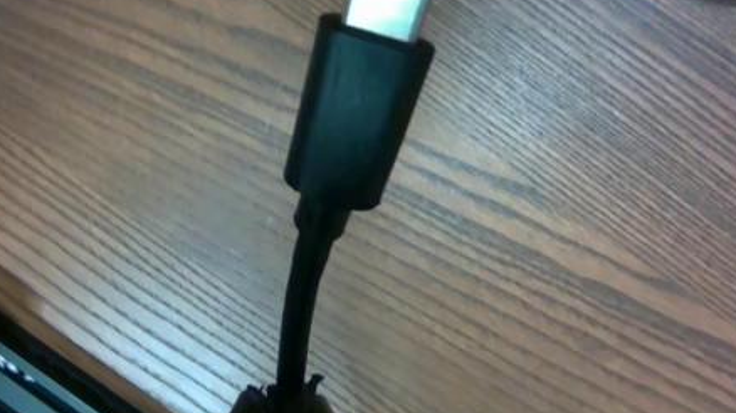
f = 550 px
- range the charger at pixel (362,81) to point (336,131): 0.8 centimeters.
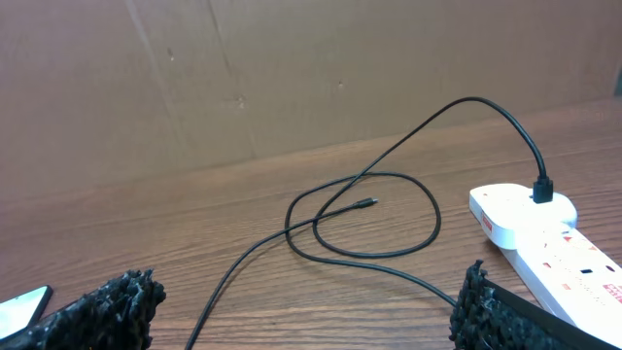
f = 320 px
- range point (27,105) to the white socket at pixel (554,247): 88.1 centimeters.
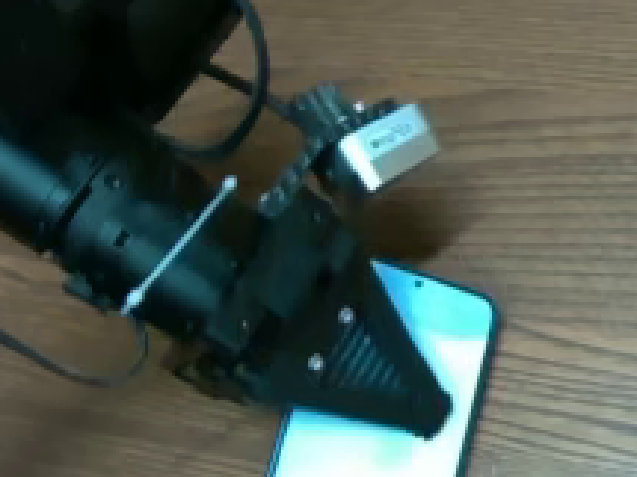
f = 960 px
- range point (214,105) to point (608,256): 22.8 centimeters.
